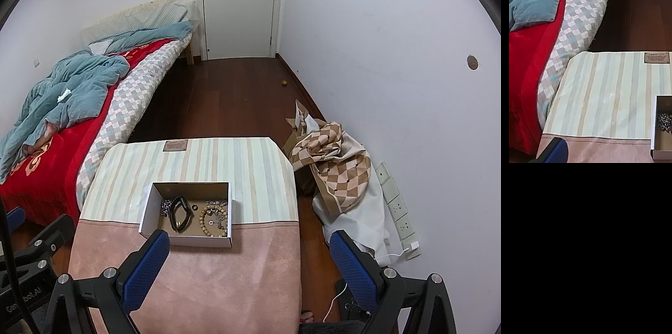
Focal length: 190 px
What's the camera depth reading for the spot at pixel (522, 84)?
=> The spot at pixel (522, 84) has a depth from the camera of 53.9 cm.
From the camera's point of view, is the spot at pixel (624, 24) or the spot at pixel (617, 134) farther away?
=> When the spot at pixel (617, 134) and the spot at pixel (624, 24) are compared by camera distance, the farther is the spot at pixel (624, 24).
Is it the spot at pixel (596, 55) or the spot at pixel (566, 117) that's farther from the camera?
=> Comparing how far the spot at pixel (596, 55) and the spot at pixel (566, 117) are from the camera, the farther is the spot at pixel (596, 55).
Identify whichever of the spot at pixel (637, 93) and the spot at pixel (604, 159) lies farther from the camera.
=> Of the spot at pixel (637, 93) and the spot at pixel (604, 159), the one sitting further away is the spot at pixel (637, 93).
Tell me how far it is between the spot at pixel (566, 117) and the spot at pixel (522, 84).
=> The spot at pixel (522, 84) lies at a distance from the spot at pixel (566, 117) of about 16.6 cm.
